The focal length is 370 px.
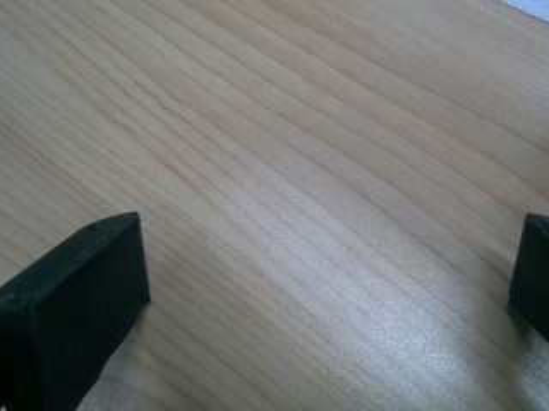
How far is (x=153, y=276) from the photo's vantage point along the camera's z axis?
10.3 centimetres

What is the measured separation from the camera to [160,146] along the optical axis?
0.396 feet

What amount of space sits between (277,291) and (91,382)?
1.82 inches

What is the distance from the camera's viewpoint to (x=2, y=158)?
0.121 metres

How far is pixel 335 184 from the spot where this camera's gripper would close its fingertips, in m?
0.013

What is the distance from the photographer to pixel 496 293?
0.096m

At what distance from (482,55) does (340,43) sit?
0.052 meters

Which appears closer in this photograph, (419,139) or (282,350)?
(282,350)

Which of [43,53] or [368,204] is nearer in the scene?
[368,204]

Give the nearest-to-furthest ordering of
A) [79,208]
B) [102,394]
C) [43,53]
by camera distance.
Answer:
[102,394] < [79,208] < [43,53]

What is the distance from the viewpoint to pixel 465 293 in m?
0.096

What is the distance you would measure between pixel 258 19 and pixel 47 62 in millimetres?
79

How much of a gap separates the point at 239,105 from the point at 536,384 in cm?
11.5

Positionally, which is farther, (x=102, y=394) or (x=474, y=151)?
(x=474, y=151)

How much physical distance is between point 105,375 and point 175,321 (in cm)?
2.0

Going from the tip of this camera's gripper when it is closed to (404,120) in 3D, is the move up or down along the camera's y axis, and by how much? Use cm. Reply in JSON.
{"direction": "up", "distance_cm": 3.4}

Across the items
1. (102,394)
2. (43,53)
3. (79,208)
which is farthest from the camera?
(43,53)

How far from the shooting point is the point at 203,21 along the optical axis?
145mm

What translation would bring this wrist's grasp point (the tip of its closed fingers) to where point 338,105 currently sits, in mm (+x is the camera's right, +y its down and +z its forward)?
(7, -40, 12)

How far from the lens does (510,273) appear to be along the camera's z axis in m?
0.098

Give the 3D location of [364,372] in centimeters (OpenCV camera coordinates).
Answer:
(2.2, 4.1, 9.0)

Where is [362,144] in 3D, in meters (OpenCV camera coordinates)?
(0.028, -0.019, 0.117)

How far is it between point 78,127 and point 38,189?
2.4cm

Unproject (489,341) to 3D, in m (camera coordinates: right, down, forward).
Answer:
(0.054, 0.034, 0.091)

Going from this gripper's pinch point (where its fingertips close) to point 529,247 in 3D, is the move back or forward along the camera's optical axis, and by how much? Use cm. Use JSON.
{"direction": "back", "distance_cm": 3.7}

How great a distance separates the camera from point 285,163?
11.6cm

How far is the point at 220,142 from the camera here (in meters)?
0.120
